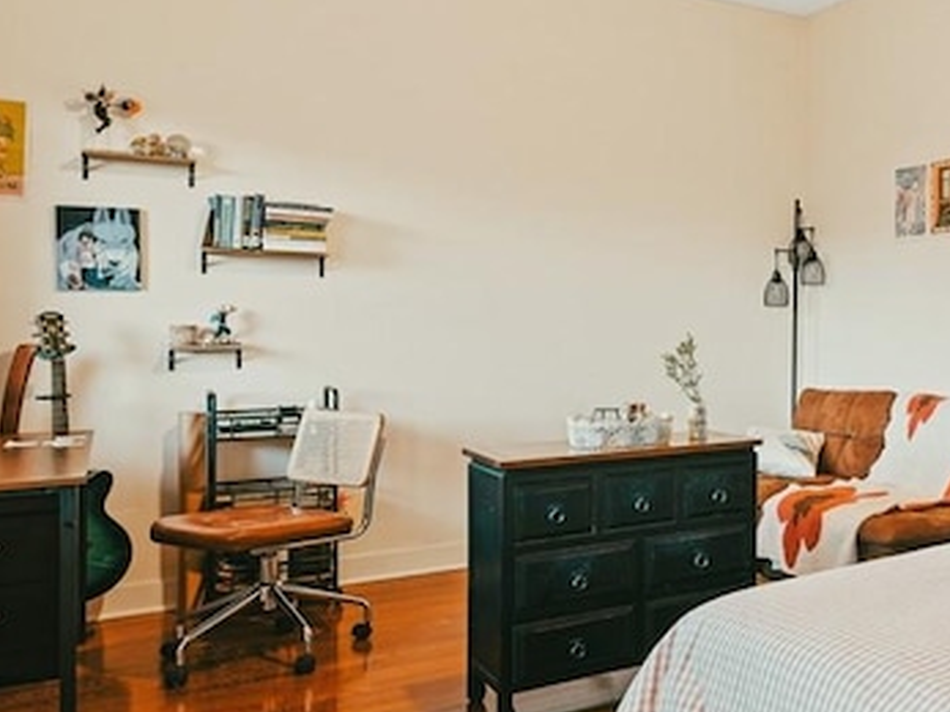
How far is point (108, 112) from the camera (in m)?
3.739
